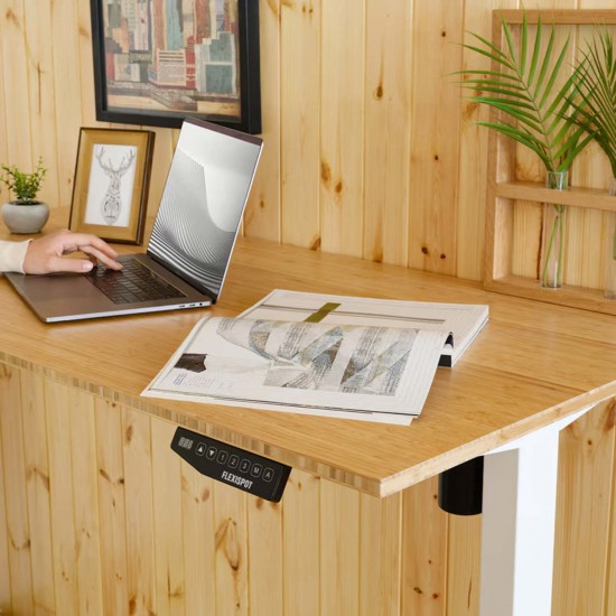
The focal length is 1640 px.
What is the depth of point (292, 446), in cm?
188.1
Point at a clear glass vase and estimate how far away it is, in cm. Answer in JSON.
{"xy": [553, 234], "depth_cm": 235.7}
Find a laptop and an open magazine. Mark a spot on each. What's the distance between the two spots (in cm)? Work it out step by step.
Laptop: pixel (171, 238), depth: about 259.5 cm
Open magazine: pixel (317, 357), depth: about 206.5 cm
Difference across the image: about 28.5 cm
Depth difference = 259.5 - 206.5 = 53.0 cm
Distance = sqrt(difference across the image^2 + depth difference^2) = sqrt(28.5^2 + 53.0^2) = 60.2 cm
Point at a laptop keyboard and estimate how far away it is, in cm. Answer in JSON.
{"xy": [132, 283], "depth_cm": 247.4}
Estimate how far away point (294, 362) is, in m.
2.06
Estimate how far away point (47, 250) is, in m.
2.51
